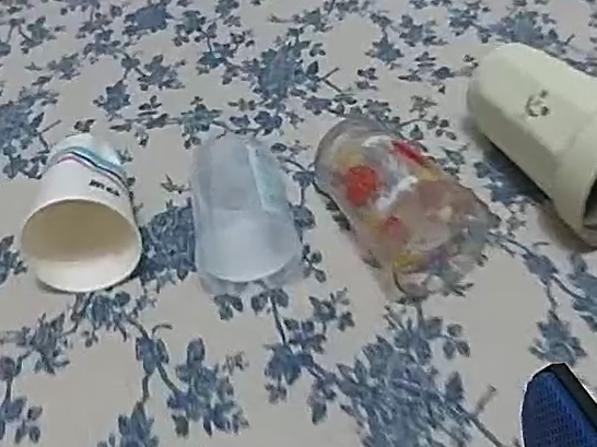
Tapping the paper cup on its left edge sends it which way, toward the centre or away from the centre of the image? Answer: toward the centre
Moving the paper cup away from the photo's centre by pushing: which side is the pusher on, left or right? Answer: right
